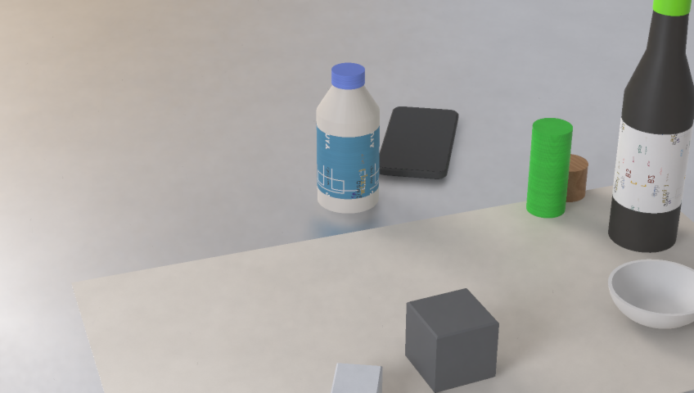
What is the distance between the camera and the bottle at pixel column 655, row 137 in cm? 107.8 cm
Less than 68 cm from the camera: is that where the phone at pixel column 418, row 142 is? no
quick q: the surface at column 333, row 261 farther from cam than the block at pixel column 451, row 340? yes
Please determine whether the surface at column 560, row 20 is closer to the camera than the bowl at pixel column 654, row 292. no
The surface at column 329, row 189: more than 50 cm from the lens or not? yes
